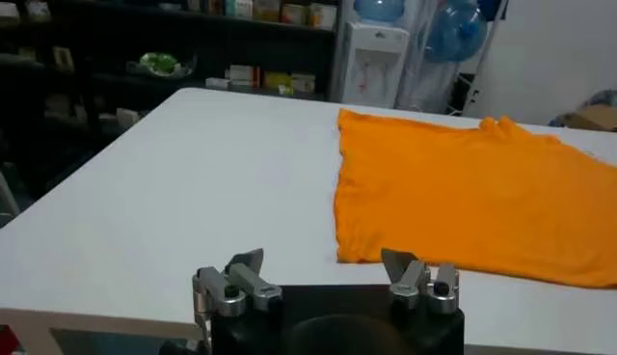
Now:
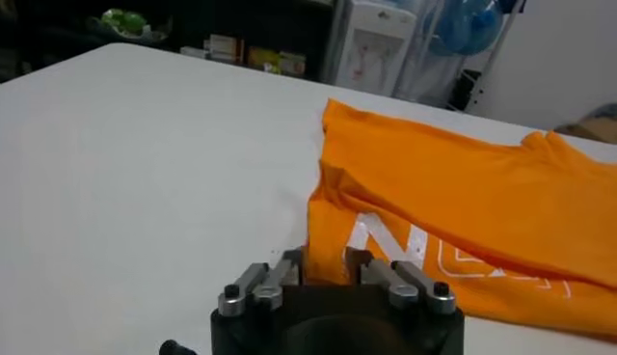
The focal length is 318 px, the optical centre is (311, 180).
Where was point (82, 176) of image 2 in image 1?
[202, 171]
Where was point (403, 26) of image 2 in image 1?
[398, 42]
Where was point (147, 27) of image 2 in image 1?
[178, 65]
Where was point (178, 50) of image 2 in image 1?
[204, 81]
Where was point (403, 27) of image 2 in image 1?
[398, 43]
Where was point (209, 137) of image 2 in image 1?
[264, 146]
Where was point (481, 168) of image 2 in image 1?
[448, 152]
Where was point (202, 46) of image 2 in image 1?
[224, 76]
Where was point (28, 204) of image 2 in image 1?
[183, 185]
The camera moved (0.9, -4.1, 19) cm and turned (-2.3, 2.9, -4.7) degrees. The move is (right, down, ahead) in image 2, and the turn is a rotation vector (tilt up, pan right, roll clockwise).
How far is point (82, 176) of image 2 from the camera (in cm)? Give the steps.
Match in image 1: (202, 171)
Lens distortion: small
With the camera's turn undone = (202, 171) rotated by (2.3, -2.9, 4.7) degrees = (185, 148)
Disparity in x = 185 − 82 = 103 px
Pixels from centre = 185 − 311 = -126 px
Depth = (focal length × move right − pixels from centre × move ahead) / disparity = (318 × 0.9 − (-126) × 19) / 103 = (286.2 − (-2394)) / 103 = 2680.2 / 103 = 26.0 cm
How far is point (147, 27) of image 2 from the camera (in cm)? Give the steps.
Match in image 1: (178, 65)
Lens distortion: small
With the camera's turn undone = (178, 65) rotated by (2.3, -2.9, 4.7) degrees = (167, 36)
Disparity in x = 167 − 147 = 20 px
Pixels from centre = 167 − 311 = -144 px
Depth = (focal length × move right − pixels from centre × move ahead) / disparity = (318 × 0.9 − (-144) × 19) / 20 = (286.2 − (-2736)) / 20 = 3022.2 / 20 = 151.1 cm
